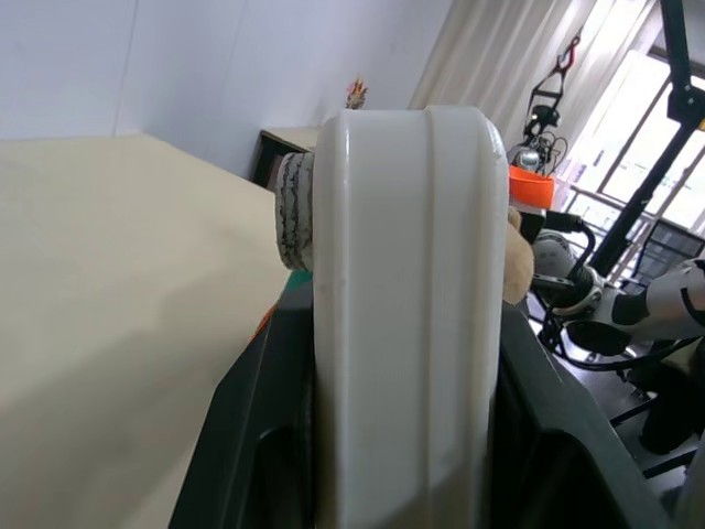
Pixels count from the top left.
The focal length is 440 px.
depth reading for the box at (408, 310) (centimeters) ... 6.1
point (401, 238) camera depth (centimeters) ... 6.2
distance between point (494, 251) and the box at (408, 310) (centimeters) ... 1.5
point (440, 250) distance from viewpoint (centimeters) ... 6.2
